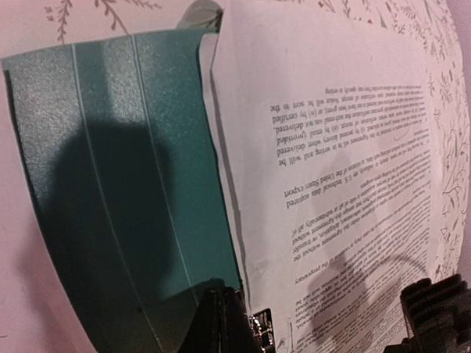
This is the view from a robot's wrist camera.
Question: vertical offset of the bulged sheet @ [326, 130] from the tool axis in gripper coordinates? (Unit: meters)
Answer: Move 0.049 meters up.

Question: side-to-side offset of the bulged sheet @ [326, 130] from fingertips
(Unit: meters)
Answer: Approximately 0.052 meters to the right.

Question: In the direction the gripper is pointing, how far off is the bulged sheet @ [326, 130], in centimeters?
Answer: 5.5 centimeters along the approach axis.

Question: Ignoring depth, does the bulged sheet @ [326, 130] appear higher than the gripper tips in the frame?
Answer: Yes.

